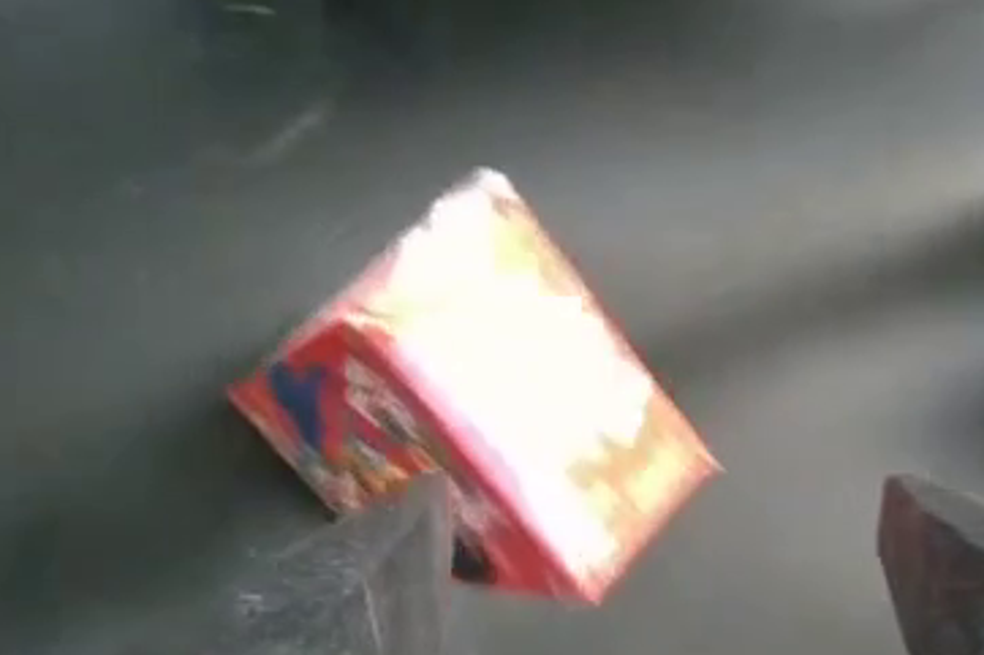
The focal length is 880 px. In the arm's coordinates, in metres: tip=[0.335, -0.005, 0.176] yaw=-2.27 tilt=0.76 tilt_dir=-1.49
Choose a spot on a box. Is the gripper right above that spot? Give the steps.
Box: pixel (487, 379)
Going straight down, the gripper lands at: (292, 505)
Gap right in the image ≈ 0.001 m
Gap up in the image ≈ 0.022 m
Image right, in the arm's axes = (cos(yaw), sin(yaw)) = (cos(-2.27), sin(-2.27)) = (-0.644, -0.765)
Image up, in the arm's axes = (-sin(yaw), cos(yaw)) = (0.765, -0.644)
Move = gap right * image right + gap up * image up = 0.001 * (-0.644, -0.765) + 0.022 * (0.765, -0.644) = (0.016, -0.015) m
Target = tip + move = (0.335, -0.005) + (0.016, -0.015) = (0.351, -0.020) m
Distance to move = sqrt(0.016^2 + (-0.015)^2) = 0.022 m
Lined up (within 0.02 m)? 0.022 >= 0.02, so no
